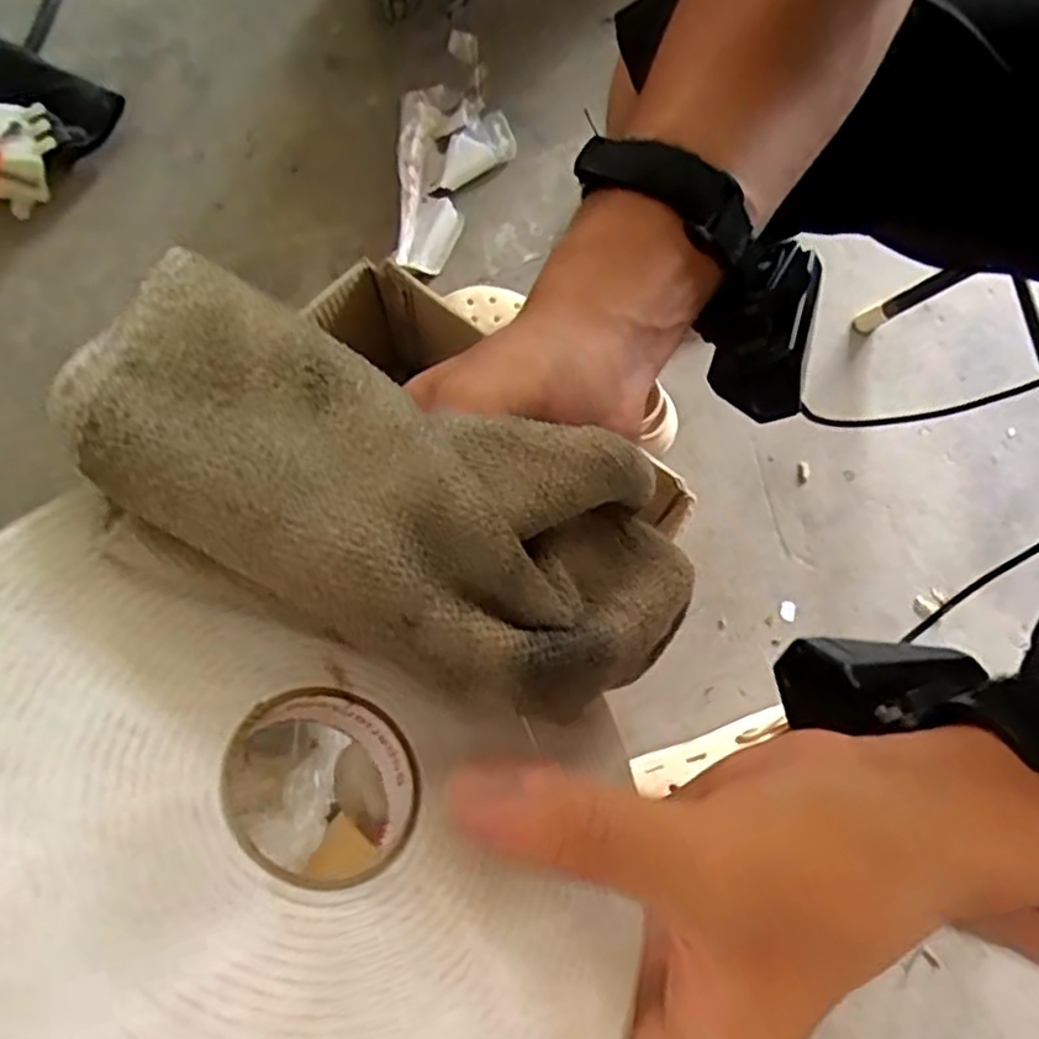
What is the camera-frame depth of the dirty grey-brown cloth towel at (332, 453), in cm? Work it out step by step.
Edge pixels: (66, 362), (681, 628)
True size across the line of sight: about 15.2 cm
Size in the image = sqrt((681 - 66)^2 + (628 - 362)^2) = 670 px
Focal length: about 790 px
Distance from the camera = focal length * true size / size in the image = 790 * 15.2 / 670 = 17.9 cm
